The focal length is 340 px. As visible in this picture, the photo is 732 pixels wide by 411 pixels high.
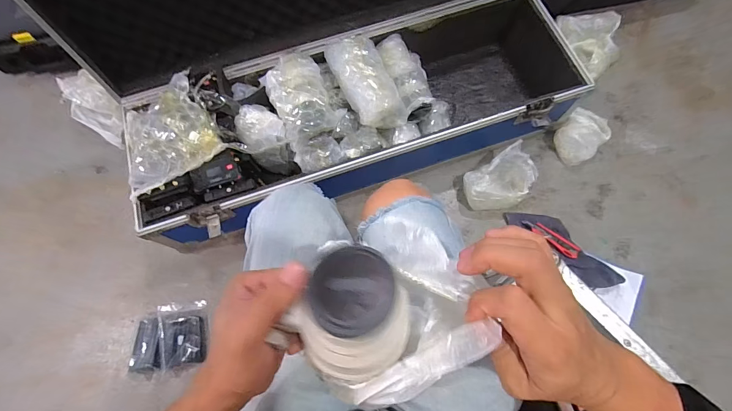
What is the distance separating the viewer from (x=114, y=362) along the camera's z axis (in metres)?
0.87

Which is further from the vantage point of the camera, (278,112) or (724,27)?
(724,27)

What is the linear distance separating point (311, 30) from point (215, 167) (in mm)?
444

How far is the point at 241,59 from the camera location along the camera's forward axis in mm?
901

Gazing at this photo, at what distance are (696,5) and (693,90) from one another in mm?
362

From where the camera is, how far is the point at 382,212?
0.42 meters

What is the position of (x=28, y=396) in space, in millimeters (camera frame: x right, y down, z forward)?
(-825, 466, 840)

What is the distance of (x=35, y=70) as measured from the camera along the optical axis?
1116 mm

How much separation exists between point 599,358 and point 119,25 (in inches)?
40.41

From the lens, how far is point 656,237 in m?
0.92

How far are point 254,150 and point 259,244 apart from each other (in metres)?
0.42

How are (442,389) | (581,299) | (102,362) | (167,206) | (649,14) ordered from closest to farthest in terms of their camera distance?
(442,389) < (581,299) < (167,206) < (102,362) < (649,14)

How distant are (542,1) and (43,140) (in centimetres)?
163.4

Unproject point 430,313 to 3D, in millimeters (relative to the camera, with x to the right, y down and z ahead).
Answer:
(52, 87, 276)

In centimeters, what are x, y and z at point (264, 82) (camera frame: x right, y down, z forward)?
(-24.3, -29.6, 82.4)

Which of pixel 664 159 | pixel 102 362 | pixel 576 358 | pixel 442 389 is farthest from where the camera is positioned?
pixel 664 159

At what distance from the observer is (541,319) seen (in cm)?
21.6

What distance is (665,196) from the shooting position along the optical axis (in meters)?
0.96

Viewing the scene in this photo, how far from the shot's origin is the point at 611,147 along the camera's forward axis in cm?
103.4

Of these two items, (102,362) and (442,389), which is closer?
(442,389)

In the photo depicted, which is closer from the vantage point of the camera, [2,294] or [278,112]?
[278,112]

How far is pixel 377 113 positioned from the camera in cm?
81.5

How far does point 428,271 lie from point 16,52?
58.11 inches
